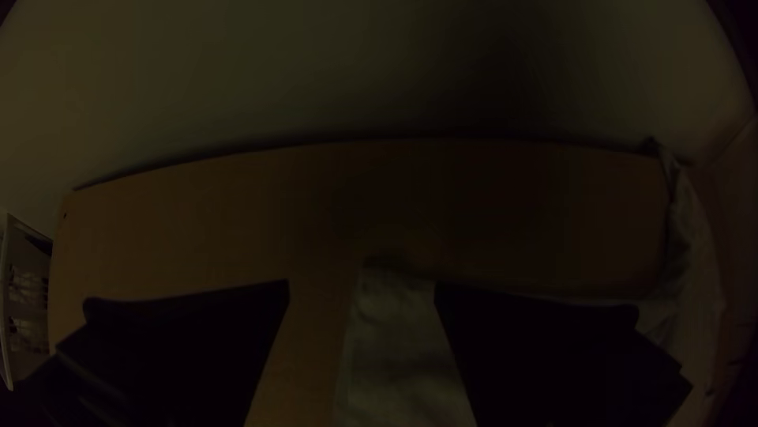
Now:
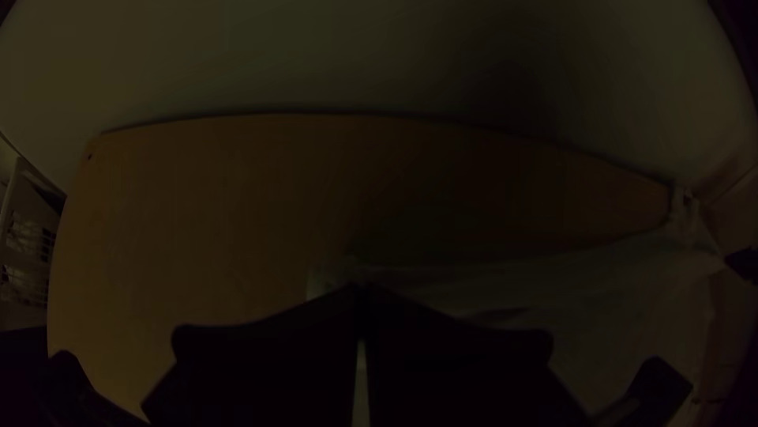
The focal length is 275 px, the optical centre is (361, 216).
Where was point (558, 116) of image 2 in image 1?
[529, 104]
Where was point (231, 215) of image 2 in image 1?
[182, 270]
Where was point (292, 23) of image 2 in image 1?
[204, 63]
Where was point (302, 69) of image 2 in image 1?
[230, 106]
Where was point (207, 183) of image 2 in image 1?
[159, 238]
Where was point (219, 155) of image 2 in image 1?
[166, 208]
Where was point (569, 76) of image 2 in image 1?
[534, 57]
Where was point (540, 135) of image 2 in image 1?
[511, 129]
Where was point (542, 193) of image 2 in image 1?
[514, 201]
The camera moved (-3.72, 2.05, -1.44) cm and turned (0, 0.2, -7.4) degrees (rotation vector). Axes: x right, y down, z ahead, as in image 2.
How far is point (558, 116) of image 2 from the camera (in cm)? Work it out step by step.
In image 1: (529, 104)
Lens distortion: too large to triangulate
Estimated depth: about 19.3 cm
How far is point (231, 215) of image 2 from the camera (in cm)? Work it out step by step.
In image 1: (182, 270)
Lens distortion: too large to triangulate
Estimated depth: about 16.2 cm
